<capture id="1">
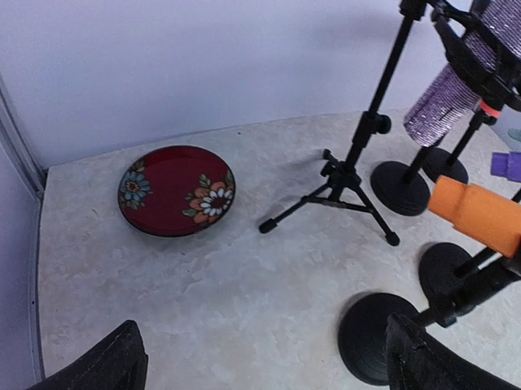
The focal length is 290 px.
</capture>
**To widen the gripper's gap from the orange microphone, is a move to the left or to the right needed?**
left

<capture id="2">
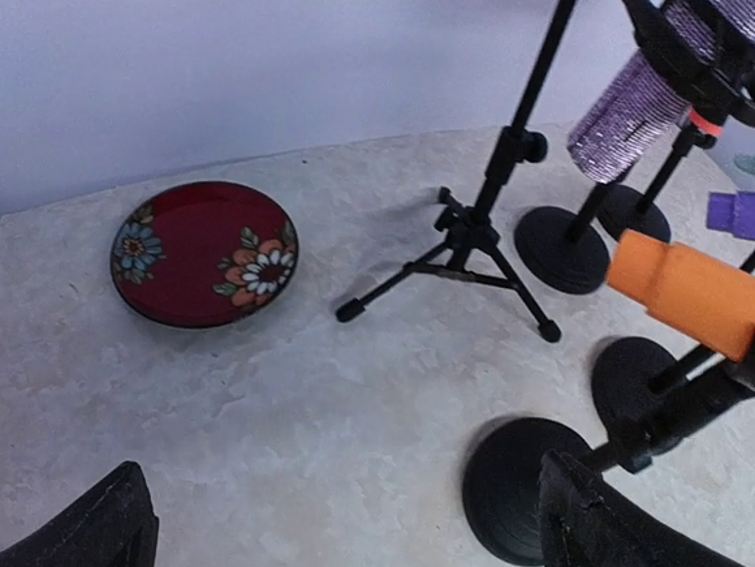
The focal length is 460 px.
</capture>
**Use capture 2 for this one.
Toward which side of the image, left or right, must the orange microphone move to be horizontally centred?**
left

